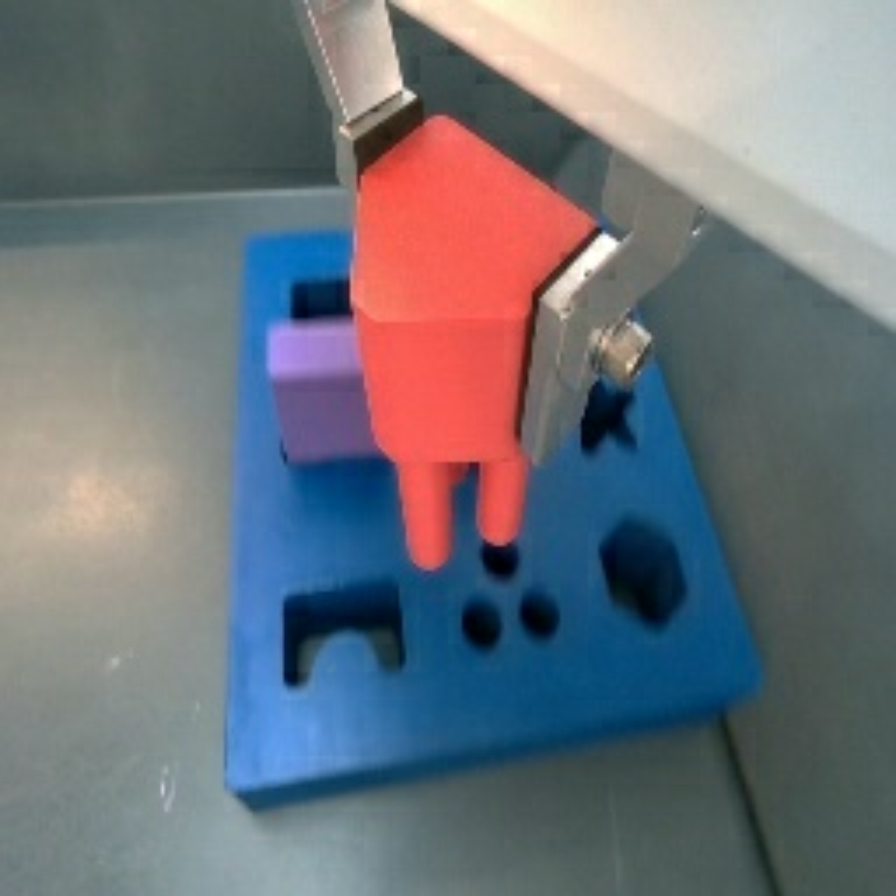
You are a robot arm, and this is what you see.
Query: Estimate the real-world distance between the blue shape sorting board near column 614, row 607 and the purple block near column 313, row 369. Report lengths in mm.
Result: ~155mm
